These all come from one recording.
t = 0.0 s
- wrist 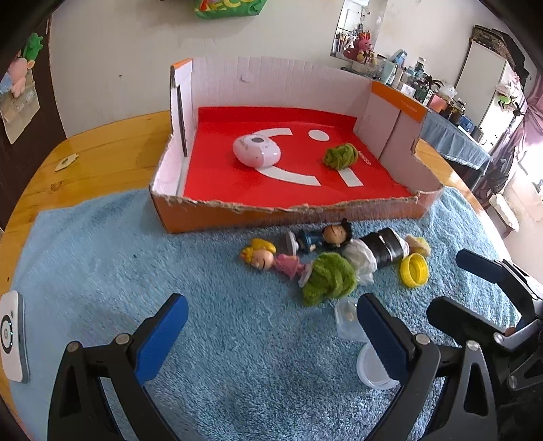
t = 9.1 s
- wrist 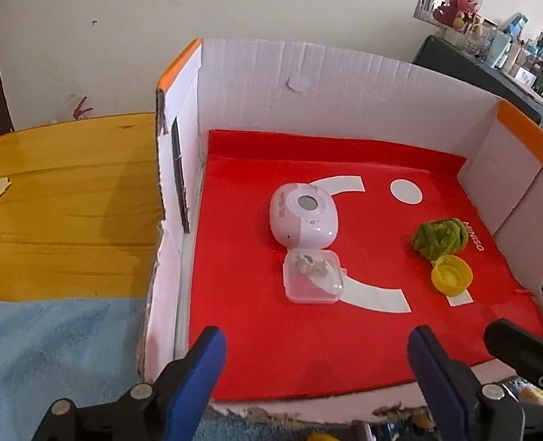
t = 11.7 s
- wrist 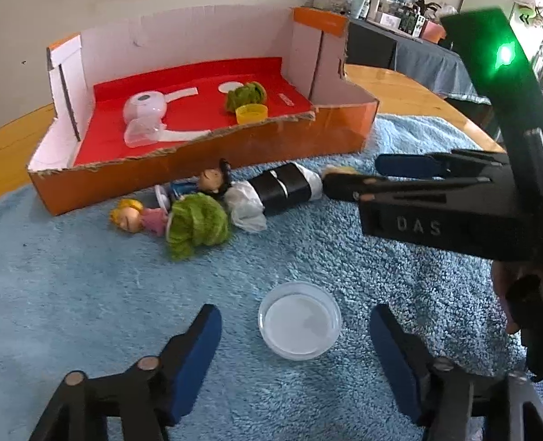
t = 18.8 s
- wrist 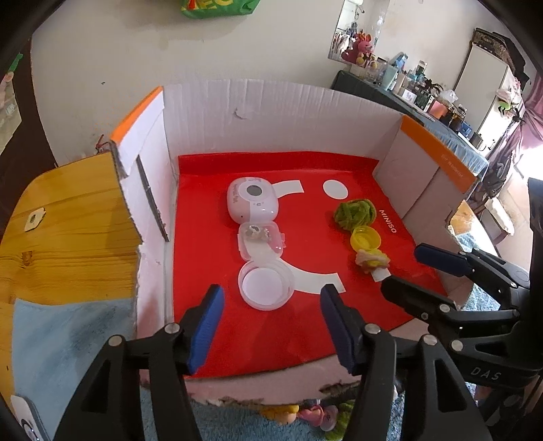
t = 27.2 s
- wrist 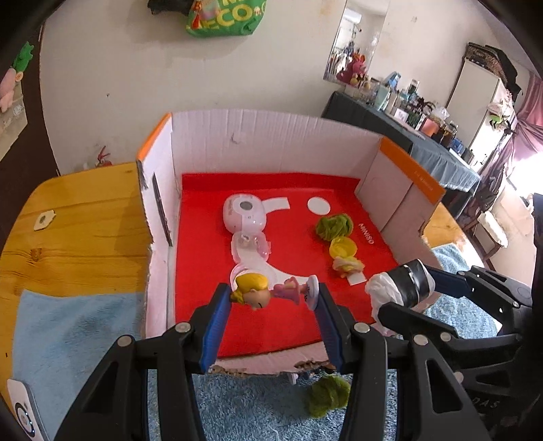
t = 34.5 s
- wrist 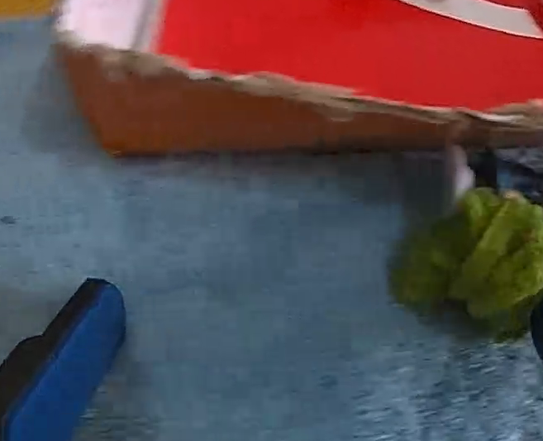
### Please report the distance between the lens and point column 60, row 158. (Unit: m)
0.135

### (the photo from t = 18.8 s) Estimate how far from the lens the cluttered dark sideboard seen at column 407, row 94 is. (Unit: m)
0.797

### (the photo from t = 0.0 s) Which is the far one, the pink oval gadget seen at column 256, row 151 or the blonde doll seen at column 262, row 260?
pink oval gadget

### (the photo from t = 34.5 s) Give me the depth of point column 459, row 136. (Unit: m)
0.107

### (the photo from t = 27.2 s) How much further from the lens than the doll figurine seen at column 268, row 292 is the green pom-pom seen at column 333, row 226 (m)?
0.108

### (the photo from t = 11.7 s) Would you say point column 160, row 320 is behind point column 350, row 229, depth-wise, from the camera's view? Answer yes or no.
No.

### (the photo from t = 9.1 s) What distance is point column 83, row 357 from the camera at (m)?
0.141

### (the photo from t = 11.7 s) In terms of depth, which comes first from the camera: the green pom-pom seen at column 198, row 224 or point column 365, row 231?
point column 365, row 231

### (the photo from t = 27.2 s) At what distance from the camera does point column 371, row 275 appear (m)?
0.212

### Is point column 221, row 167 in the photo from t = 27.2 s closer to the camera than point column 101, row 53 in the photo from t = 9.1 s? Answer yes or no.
Yes.

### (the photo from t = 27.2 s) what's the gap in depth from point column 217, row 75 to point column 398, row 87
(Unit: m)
0.152

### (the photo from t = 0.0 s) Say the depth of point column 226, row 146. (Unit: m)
0.244

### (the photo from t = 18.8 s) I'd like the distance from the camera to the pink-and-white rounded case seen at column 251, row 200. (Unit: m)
0.174

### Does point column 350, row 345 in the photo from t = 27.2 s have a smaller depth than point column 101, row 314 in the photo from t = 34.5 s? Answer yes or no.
Yes.

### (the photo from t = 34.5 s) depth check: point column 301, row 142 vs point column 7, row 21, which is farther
point column 7, row 21

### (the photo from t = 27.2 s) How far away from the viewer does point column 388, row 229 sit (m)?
0.256

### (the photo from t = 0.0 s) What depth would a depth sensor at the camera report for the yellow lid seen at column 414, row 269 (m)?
0.155

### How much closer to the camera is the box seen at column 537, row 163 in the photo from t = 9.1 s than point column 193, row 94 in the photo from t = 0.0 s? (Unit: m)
0.056

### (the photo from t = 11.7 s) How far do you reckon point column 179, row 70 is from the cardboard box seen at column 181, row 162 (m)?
0.213

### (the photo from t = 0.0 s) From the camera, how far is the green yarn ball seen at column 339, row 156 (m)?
0.224

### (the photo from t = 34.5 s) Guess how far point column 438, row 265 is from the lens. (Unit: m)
0.112

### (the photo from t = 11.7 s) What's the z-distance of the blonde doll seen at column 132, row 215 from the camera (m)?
0.158

